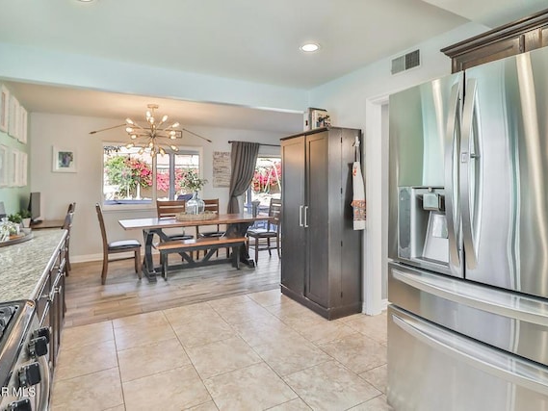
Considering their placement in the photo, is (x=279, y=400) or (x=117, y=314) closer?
(x=279, y=400)

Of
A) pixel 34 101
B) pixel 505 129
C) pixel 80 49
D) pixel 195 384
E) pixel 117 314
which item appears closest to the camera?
pixel 505 129

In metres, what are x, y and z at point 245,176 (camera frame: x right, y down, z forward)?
(-0.62, -0.62, 7.04)

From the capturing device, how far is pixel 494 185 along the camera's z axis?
1.41m

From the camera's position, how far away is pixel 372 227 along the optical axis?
337 cm

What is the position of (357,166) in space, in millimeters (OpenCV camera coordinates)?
(830, -381, 3242)

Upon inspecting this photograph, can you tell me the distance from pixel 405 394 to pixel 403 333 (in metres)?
0.32

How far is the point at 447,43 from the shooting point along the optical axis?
2530 mm

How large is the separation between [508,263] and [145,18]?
2.60 metres

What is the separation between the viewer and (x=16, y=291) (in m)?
1.37

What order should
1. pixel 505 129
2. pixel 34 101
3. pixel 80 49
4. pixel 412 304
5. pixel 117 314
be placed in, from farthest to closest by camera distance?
1. pixel 34 101
2. pixel 117 314
3. pixel 80 49
4. pixel 412 304
5. pixel 505 129

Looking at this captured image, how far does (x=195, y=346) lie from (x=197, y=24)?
8.31 ft

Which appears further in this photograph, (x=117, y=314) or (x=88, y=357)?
(x=117, y=314)

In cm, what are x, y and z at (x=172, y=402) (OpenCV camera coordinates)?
(-63, 124, 205)

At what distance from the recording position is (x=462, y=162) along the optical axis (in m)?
1.48

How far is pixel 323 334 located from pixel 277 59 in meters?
2.55

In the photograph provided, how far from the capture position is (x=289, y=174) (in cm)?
378

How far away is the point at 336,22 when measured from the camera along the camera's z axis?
2347 mm

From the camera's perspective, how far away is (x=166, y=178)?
6465 mm

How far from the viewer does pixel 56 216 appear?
18.2 ft

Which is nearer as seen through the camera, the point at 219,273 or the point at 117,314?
the point at 117,314

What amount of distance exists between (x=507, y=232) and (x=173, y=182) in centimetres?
597

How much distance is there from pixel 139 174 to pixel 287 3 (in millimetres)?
4961
